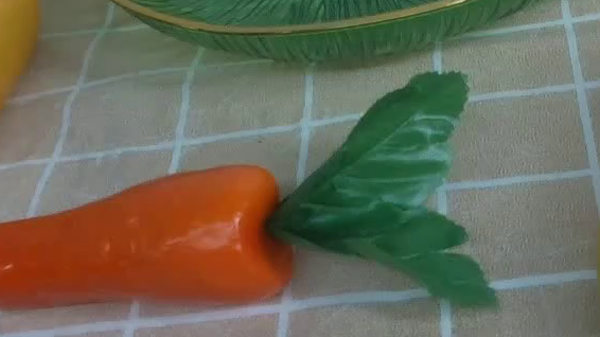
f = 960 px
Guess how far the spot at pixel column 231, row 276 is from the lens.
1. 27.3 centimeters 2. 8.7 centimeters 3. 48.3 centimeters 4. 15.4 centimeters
1
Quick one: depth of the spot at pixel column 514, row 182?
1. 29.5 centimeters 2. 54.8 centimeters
1
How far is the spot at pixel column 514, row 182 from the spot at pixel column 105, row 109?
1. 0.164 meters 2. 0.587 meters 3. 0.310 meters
1
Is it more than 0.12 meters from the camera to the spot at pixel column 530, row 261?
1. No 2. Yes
2
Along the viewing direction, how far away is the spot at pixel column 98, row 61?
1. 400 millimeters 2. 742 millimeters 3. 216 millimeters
1
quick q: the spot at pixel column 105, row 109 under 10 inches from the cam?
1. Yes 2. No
2
